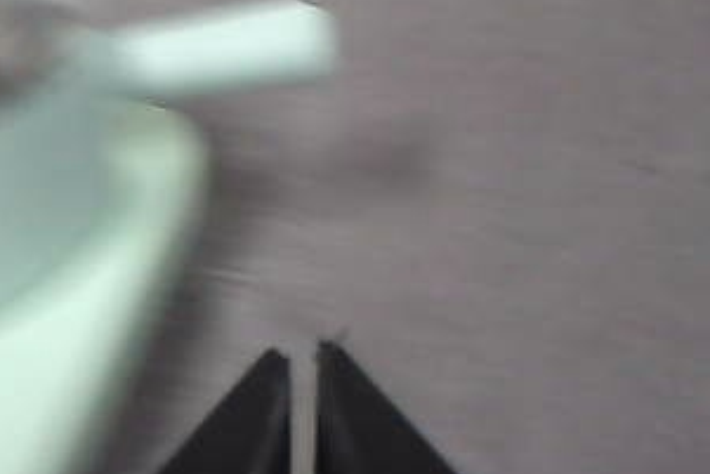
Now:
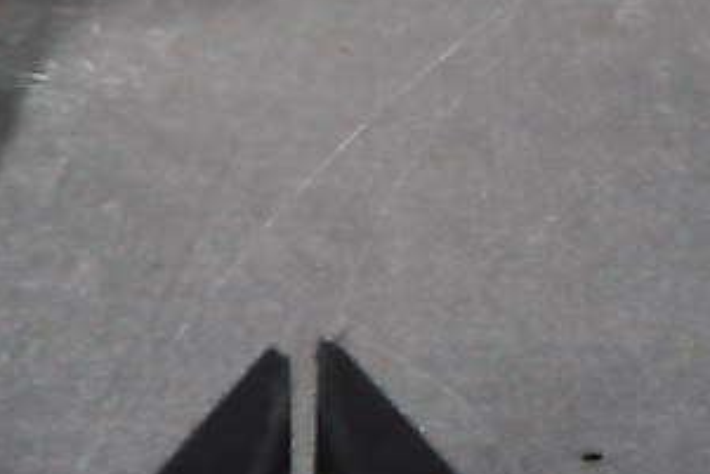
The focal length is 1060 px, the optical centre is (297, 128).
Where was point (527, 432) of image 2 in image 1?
out of view
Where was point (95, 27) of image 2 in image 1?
[284, 221]
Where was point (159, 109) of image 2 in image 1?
[338, 307]
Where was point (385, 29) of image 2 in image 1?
[532, 227]
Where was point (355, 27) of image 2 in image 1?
[504, 224]
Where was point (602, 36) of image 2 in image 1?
out of view
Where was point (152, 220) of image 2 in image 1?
hidden
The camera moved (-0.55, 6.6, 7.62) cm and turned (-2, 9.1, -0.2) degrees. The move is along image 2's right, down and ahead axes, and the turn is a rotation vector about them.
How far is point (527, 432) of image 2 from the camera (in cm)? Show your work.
Match in image 1: out of view, so can't triangulate
Estimated depth ≈ 25.3 cm
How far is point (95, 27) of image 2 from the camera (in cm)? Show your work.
Match in image 1: (284, 221)
Lens distortion: small
Corrected for the turn = (284, 221) rotated by (2, -9.1, 0.2) degrees = (114, 184)
Disparity in y = 184 - 27 = 157 px
Pixels from centre = 184 - 128 = 56 px
Depth = (focal length × move down - pixels from centre × move ahead) / disparity = (1060 × 6.6 - 56 × 7.62) / 157 = (6996 - 426.72) / 157 = 6569.28 / 157 = 41.8 cm
